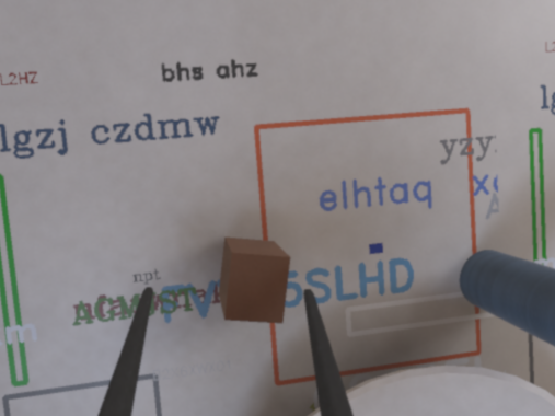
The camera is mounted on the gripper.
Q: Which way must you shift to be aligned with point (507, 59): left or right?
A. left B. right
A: B
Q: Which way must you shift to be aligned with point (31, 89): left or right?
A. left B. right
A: A
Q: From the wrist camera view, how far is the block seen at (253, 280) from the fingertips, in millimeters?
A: 15 millimeters
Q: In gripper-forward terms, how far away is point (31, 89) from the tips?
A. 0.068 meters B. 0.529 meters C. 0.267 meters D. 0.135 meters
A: A
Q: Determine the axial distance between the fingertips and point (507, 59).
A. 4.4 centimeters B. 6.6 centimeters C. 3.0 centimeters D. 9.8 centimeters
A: D
